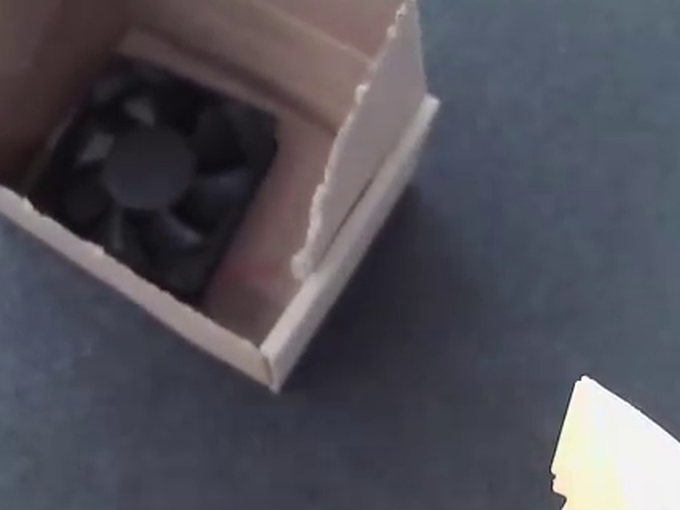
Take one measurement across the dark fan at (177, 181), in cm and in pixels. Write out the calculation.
True size ≈ 9.6 cm
Edges: (70, 123), (242, 216)
Apparent size = √((242 − 70)² + (216 − 123)²) = 196 px
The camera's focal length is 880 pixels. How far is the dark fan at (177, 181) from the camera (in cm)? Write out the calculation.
Distance from the camera = focal length × true size / apparent size = 880 × 9.6 / 196 = 43.1 cm
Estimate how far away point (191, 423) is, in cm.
40.1
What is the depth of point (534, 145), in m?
0.427
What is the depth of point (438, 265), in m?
0.413
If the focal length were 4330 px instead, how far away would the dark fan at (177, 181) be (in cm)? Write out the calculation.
Distance from the camera = focal length × true size / apparent size = 4330 × 9.6 / 196 = 212.1 cm
